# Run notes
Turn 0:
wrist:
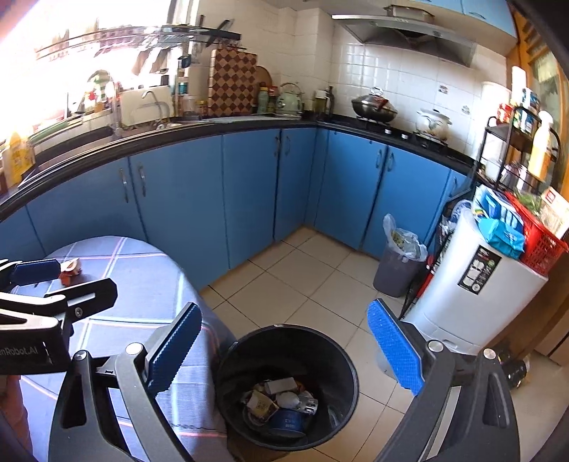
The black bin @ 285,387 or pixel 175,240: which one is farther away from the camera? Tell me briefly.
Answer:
Pixel 175,240 is further.
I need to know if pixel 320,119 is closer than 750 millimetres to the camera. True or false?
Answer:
False.
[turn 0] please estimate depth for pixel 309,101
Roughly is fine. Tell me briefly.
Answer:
The camera is 1426 millimetres from pixel 309,101.
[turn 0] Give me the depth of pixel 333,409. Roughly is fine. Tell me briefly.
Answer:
That's 356 millimetres.
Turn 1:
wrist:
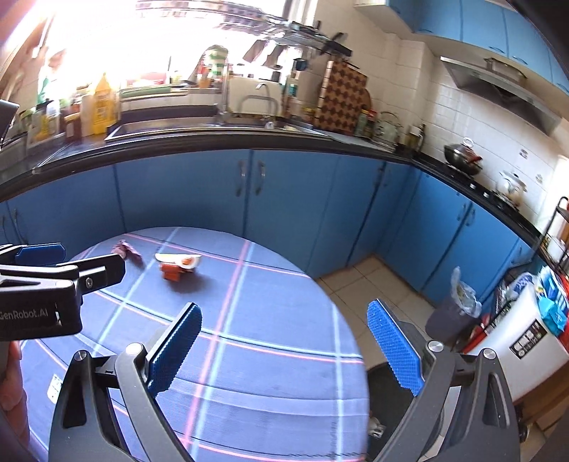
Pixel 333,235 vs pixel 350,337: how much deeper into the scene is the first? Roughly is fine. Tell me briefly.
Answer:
Around 763 millimetres deeper.
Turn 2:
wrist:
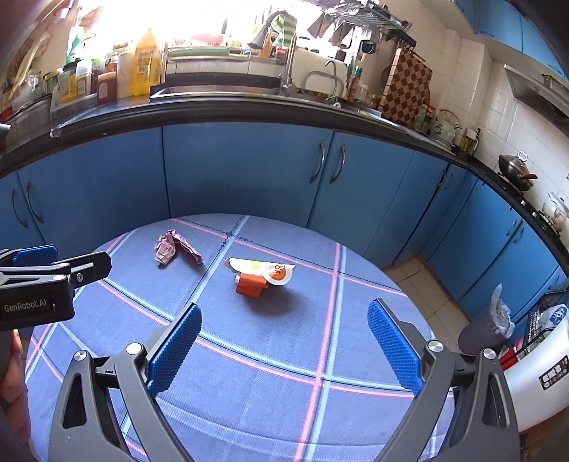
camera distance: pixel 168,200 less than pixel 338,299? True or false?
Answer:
False.
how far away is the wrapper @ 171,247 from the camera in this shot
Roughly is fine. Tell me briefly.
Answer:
I'd estimate 276 millimetres.
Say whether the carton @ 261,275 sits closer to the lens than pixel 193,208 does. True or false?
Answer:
True.
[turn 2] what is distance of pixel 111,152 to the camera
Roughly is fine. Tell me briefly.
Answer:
281 millimetres.
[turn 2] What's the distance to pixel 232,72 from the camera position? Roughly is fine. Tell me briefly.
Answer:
Pixel 232,72 sits about 668 millimetres away.
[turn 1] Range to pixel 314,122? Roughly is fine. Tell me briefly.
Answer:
1083 millimetres, roughly.
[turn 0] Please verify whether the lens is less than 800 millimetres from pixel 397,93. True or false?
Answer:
False.
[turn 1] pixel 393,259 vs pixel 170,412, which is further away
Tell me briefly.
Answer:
That's pixel 393,259.
